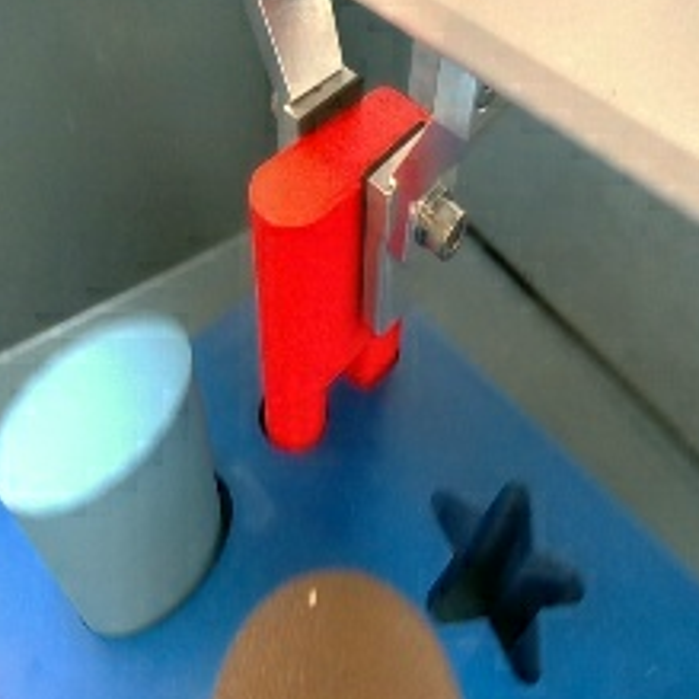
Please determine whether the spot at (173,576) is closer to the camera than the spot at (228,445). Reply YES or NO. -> YES
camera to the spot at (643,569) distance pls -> approximately 148 mm
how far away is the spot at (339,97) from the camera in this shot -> approximately 134 mm
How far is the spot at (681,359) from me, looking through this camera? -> approximately 233 mm
